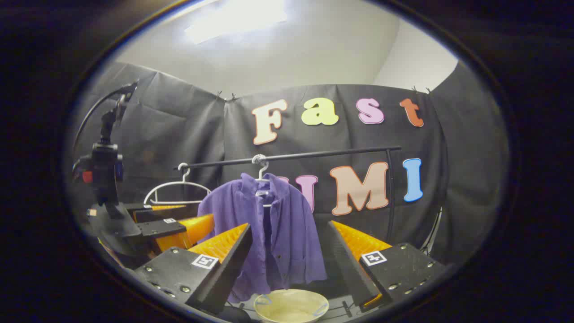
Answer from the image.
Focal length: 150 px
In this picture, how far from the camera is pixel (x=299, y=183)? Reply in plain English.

Close to 0.800 meters.

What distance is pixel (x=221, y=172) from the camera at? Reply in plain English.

It's 0.825 meters away.

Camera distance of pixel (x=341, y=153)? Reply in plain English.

Estimated at 0.455 meters.

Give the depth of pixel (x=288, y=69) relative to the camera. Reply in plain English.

Roughly 1.523 meters.

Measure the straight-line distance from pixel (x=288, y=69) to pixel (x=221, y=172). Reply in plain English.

roughly 1.701 meters

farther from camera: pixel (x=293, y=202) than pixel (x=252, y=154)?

No

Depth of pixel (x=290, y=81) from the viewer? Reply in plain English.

Estimated at 1.507 meters.

